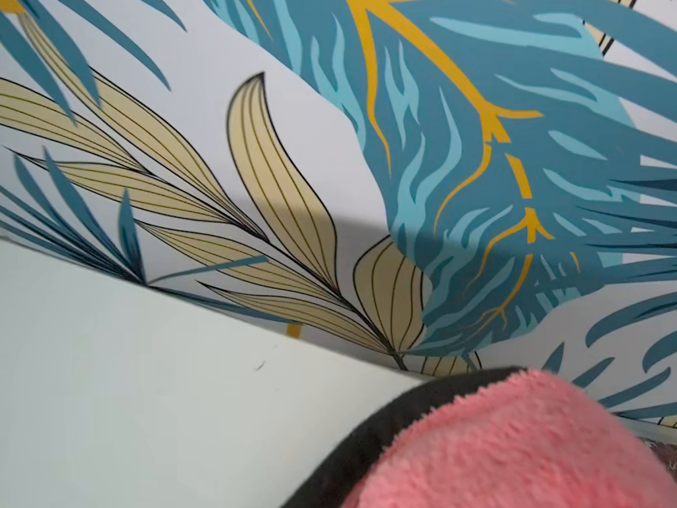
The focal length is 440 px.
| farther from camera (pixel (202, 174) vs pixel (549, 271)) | Pixel (202, 174) |
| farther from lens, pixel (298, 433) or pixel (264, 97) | Pixel (264, 97) |
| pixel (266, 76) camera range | 38 cm |
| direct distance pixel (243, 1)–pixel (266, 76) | 5 cm |
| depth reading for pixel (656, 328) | 37 cm |
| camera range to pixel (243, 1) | 35 cm |
